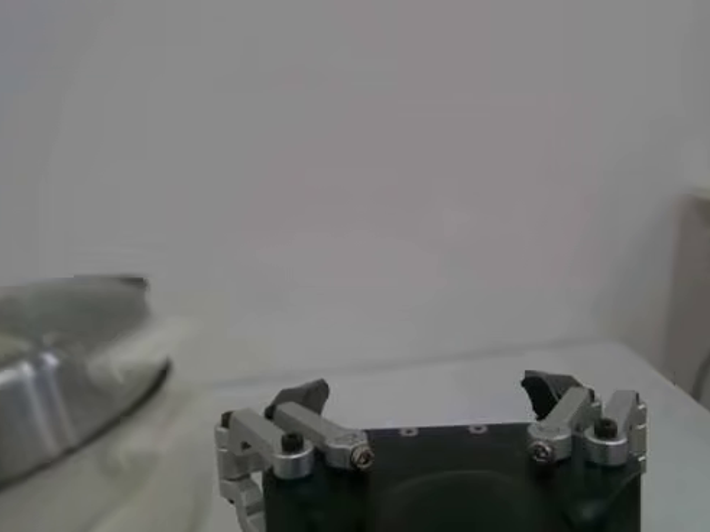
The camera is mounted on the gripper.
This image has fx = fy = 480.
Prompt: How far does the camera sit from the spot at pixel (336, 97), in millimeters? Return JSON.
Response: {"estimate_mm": 628}

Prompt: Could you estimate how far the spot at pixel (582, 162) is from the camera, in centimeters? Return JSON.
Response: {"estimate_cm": 62.9}

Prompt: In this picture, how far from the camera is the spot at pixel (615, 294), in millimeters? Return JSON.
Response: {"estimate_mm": 670}

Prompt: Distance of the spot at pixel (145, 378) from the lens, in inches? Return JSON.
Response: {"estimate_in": 14.3}

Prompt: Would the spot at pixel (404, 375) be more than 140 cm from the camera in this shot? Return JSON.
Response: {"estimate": false}

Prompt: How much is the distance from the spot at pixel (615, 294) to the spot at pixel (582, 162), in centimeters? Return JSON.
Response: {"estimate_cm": 20.2}

